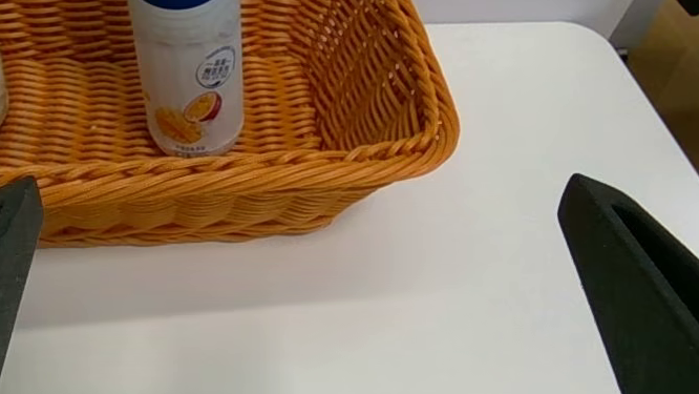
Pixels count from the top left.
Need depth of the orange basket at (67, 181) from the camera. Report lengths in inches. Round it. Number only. 10
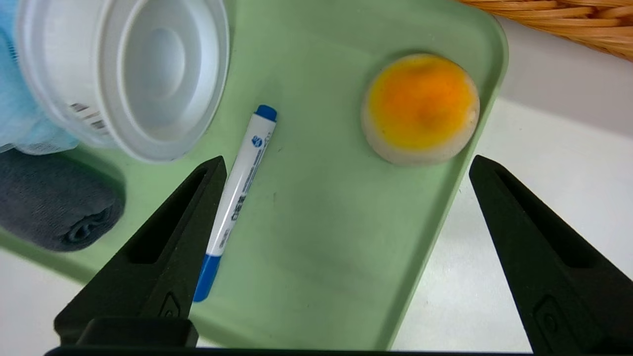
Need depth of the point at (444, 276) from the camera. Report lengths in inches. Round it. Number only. 9
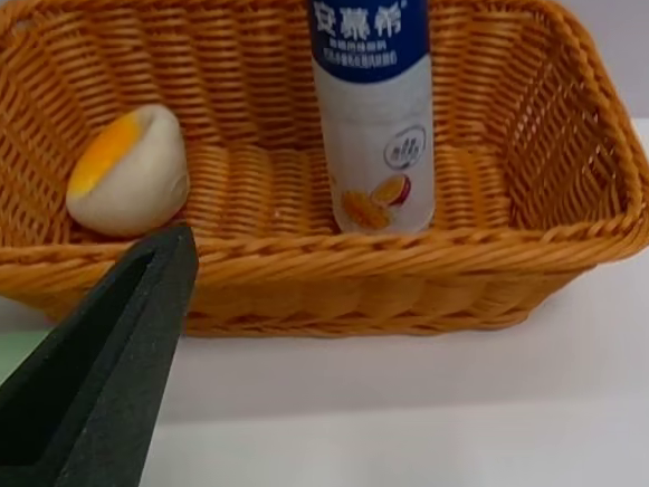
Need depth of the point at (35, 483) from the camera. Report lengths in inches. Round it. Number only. 3
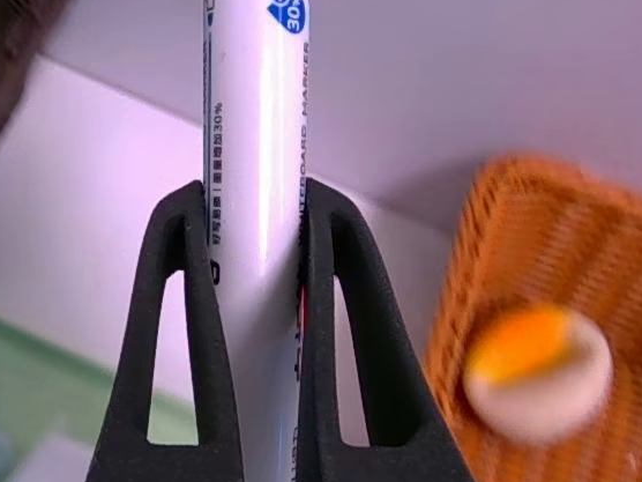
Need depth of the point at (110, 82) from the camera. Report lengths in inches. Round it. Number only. 18
